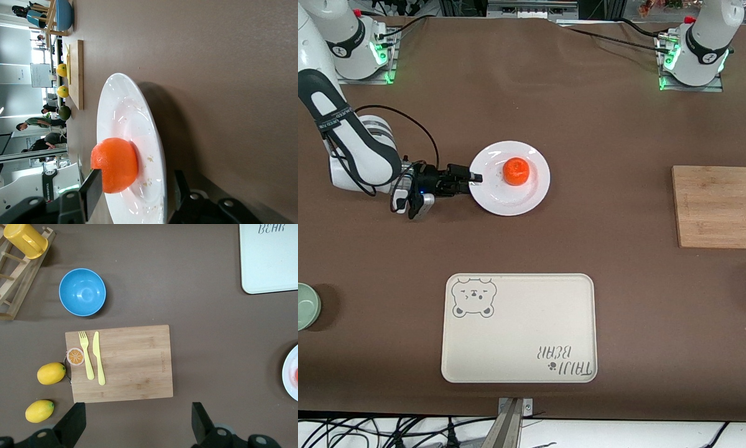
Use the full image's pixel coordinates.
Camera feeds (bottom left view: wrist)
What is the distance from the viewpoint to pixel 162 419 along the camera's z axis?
61.3 centimetres

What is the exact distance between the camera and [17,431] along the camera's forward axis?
61.7 centimetres

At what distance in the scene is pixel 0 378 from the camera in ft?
1.952

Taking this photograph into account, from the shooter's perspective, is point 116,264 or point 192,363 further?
point 192,363

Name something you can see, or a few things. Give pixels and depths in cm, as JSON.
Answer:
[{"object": "board", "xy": [135, 364], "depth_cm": 57.8}]

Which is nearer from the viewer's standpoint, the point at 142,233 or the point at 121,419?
the point at 142,233

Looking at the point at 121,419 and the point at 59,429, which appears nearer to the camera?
the point at 59,429

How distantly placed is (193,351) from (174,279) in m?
0.236

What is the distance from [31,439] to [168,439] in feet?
2.015

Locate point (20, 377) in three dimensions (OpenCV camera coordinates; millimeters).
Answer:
(-432, 130, 595)

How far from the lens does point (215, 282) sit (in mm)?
564

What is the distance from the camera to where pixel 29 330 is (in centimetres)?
57.7

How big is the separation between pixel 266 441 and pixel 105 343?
1.704 feet

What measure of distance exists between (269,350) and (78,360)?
2.033 ft

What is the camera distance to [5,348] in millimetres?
584

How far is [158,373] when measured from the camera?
58.2cm

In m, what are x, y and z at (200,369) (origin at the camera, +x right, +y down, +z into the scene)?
(0.163, 0.102, 0.594)

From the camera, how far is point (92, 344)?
0.567 metres
